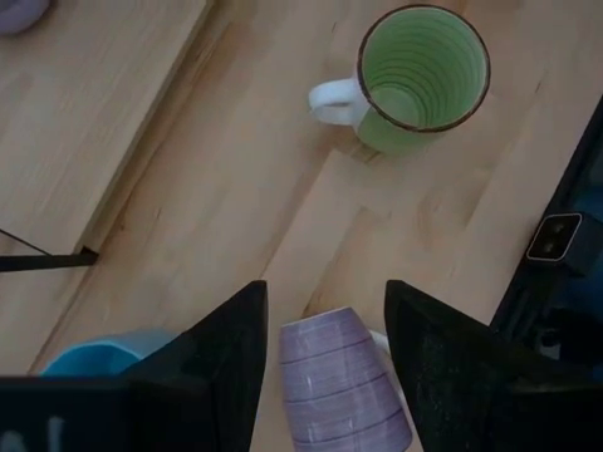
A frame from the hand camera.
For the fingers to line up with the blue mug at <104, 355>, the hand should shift 14.7 centimetres left.
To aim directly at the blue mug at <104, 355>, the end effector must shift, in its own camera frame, down.
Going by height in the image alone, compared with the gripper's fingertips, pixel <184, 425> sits lower.
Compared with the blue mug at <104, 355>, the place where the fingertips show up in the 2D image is higher.
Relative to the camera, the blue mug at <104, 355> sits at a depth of 29.1 centimetres.
